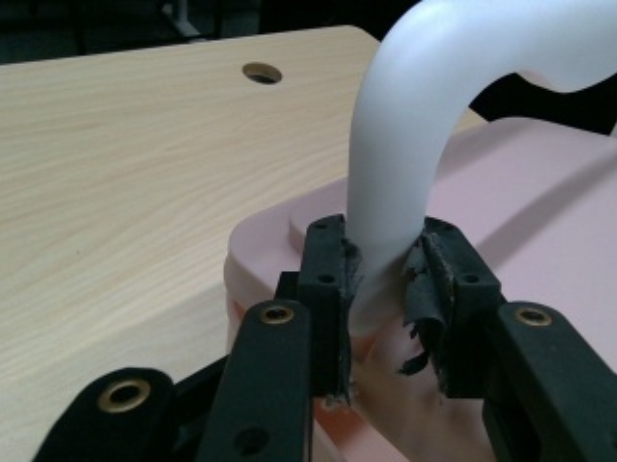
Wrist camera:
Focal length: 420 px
- pixel (218,407) distance from lens: 5.5 centimetres
- pixel (396,251) distance from lens: 9.7 centimetres
- pixel (384,222) distance from lens: 9.2 centimetres
- pixel (423,335) distance from lens: 8.2 centimetres
